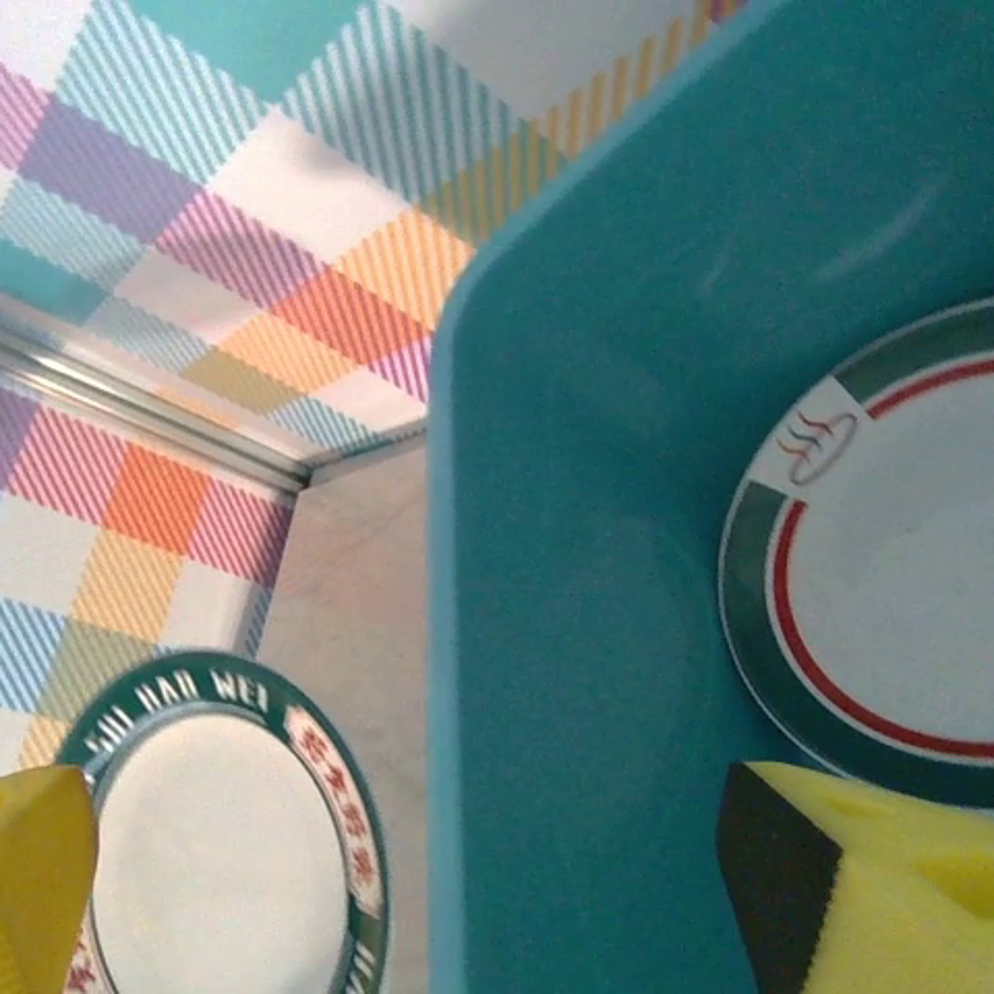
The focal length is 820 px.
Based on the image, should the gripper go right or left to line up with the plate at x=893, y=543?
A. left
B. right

B. right

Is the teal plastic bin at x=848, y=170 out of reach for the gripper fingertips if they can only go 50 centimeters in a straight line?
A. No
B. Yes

A. No

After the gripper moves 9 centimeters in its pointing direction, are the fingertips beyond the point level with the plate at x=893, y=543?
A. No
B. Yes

A. No

